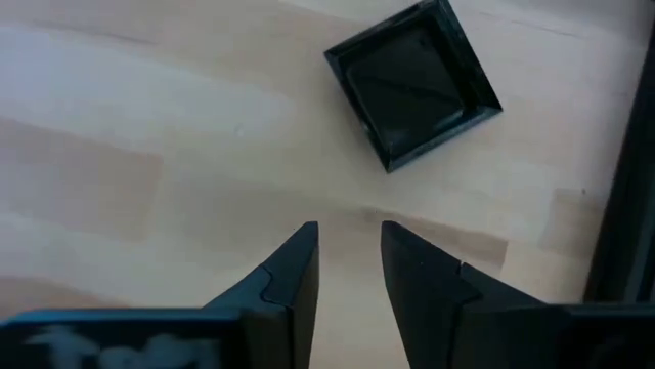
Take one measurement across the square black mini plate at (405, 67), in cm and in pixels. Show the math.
Physical size ≈ 6.2 cm
Opposite edges: (383, 22), (445, 139)
Size in the image = sqrt((445 - 383)^2 + (139 - 22)^2) = 132 px
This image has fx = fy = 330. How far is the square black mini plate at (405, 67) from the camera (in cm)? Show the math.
Depth = focal length * physical size / size in the image = 330 * 6.2 / 132 = 15.5 cm
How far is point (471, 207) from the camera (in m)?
0.17
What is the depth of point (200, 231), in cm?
16.4
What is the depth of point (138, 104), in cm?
16.1
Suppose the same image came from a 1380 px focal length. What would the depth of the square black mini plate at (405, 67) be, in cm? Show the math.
Depth = focal length * physical size / size in the image = 1380 * 6.2 / 132 = 64.8 cm
